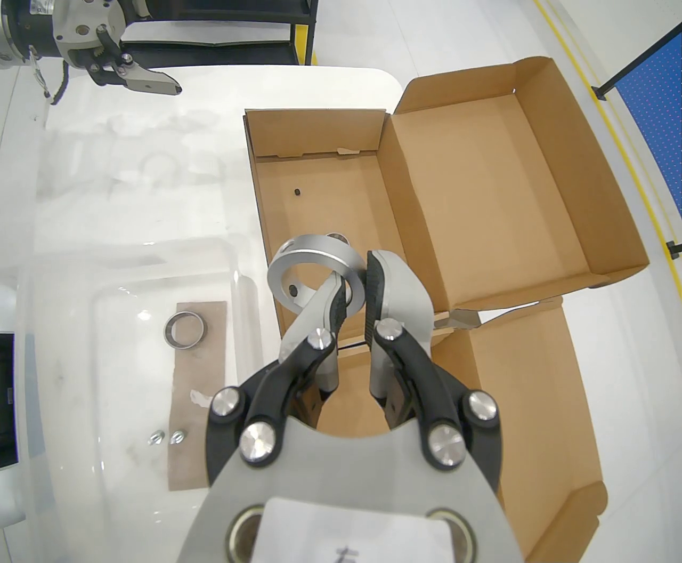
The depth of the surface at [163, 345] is 11.6 inches.
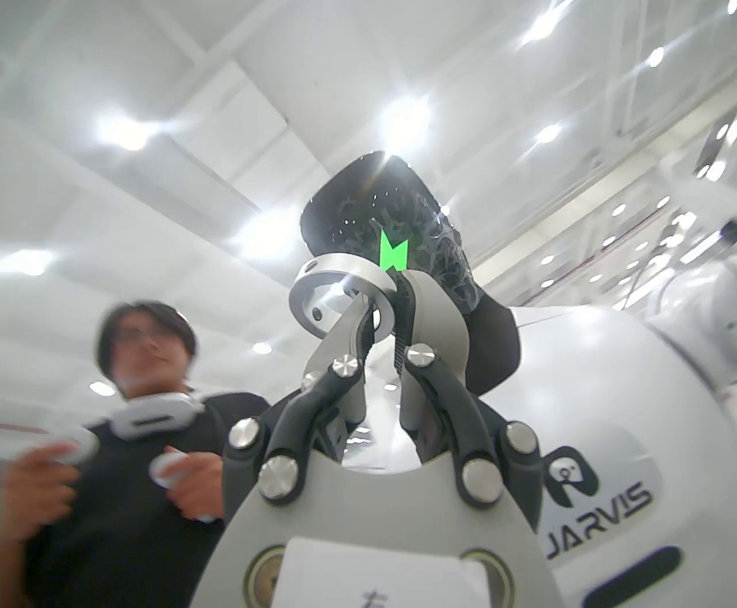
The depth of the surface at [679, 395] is 7.5 inches.
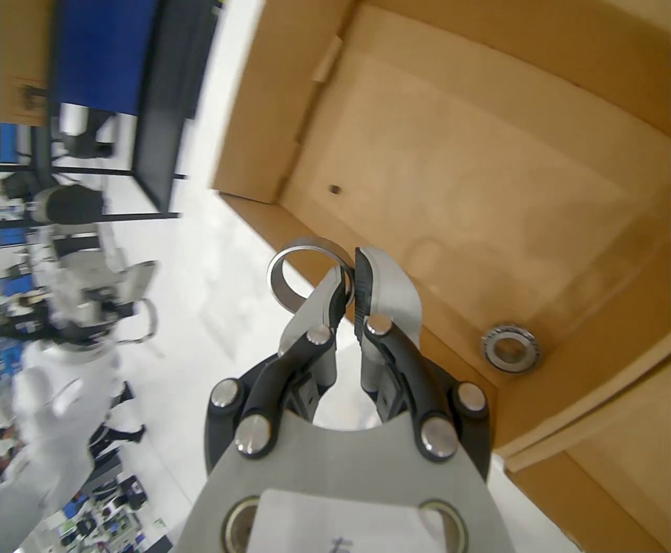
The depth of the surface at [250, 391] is 2.8 inches.
